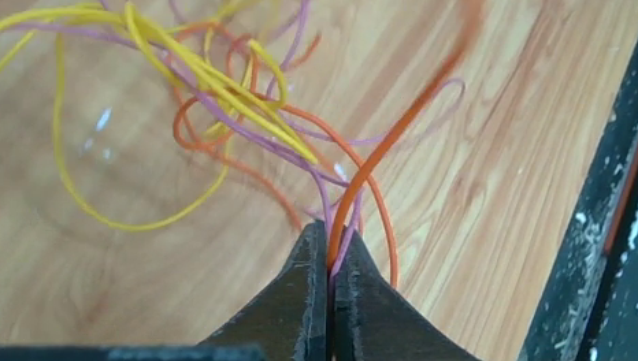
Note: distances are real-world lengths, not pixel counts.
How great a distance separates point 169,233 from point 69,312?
0.144 ft

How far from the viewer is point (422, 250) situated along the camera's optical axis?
10.63 inches

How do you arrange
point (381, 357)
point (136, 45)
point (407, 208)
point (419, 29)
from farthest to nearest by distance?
point (419, 29) → point (407, 208) → point (136, 45) → point (381, 357)

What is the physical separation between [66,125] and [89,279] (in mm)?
58

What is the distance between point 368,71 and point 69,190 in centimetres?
14.2

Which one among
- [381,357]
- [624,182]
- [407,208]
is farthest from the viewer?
[624,182]

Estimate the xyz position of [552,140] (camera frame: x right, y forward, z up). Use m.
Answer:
(0.127, 0.317, 0.022)

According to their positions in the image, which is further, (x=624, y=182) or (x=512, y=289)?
(x=624, y=182)

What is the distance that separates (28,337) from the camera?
202 millimetres

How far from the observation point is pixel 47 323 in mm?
206

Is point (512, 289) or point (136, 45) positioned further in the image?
point (512, 289)

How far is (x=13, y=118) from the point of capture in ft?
0.706

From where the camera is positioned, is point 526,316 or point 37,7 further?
point 526,316

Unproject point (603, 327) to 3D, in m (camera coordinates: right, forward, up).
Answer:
(0.146, 0.300, -0.076)

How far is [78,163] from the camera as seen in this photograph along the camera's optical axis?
221mm

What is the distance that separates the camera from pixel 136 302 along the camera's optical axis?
218 mm

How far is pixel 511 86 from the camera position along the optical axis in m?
0.314

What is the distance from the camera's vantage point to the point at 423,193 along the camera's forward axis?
27.7cm

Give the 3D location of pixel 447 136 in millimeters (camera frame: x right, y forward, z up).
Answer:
(63, 290, 22)

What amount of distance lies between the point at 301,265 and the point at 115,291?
0.416 feet

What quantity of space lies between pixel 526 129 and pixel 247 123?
0.506 ft

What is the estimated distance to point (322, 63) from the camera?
27.1 cm
